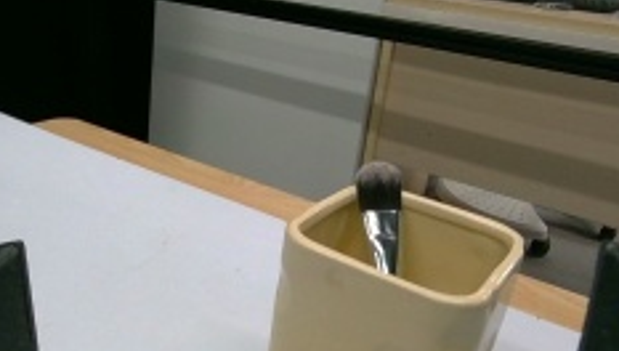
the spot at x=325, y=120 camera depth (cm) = 162.8
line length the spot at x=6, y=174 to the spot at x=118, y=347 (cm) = 27.8
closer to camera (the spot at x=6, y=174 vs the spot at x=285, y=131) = spot at x=6, y=174
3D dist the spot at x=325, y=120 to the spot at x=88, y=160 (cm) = 111.3
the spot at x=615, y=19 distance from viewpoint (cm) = 130.5
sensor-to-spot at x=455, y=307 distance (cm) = 19.2
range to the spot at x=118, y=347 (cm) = 30.3
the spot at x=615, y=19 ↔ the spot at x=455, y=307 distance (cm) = 131.0
